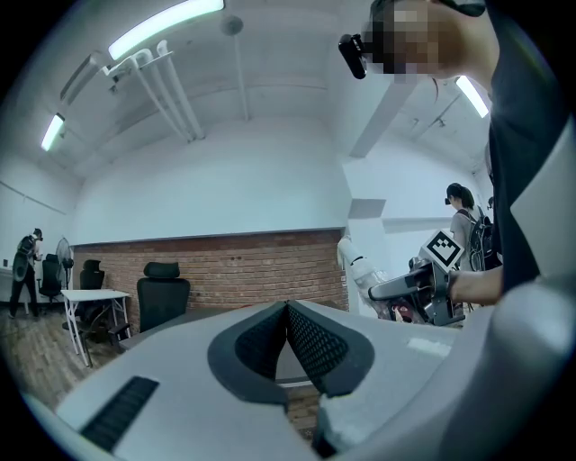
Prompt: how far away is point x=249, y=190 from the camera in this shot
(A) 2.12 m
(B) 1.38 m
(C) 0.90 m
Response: (B) 1.38 m

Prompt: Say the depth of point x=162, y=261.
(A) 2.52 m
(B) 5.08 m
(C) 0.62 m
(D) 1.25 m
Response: (D) 1.25 m

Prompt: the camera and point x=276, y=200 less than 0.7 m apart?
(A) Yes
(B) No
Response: (B) No

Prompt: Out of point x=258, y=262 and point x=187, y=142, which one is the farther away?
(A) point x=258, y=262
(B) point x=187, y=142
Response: (B) point x=187, y=142

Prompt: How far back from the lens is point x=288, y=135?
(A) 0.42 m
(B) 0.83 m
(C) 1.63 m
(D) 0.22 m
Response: (C) 1.63 m

